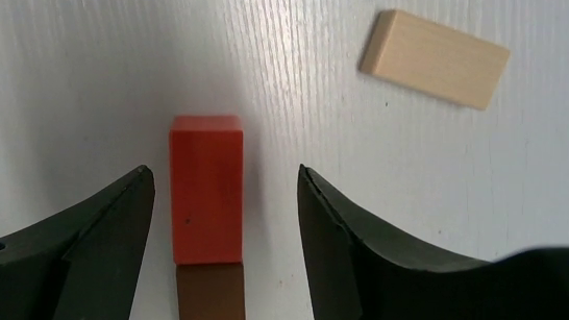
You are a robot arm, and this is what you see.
gripper advance needed to reach the tan bar: 2.2 in
range to the brown block from gripper tips: 2.9 in
the tan bar horizontal side vs hand: right
